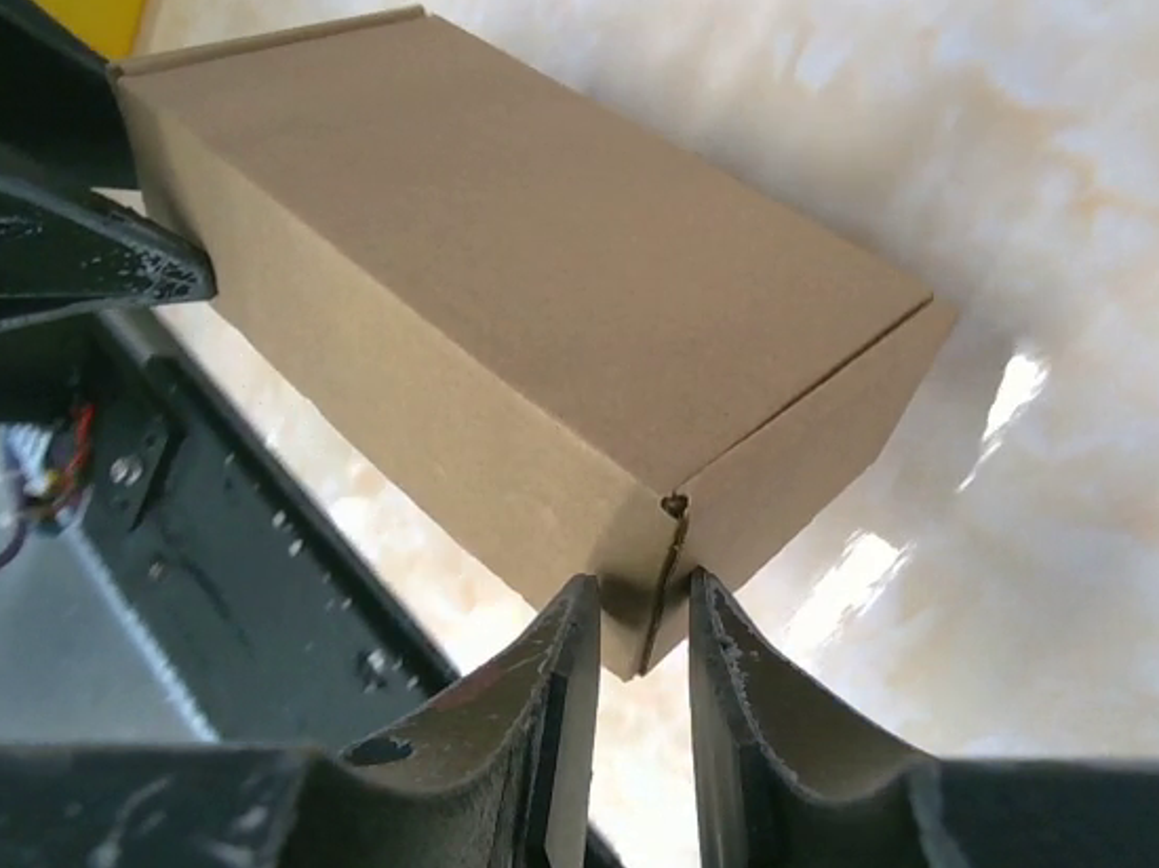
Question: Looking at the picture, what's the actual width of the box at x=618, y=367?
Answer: Probably around 4.0 inches.

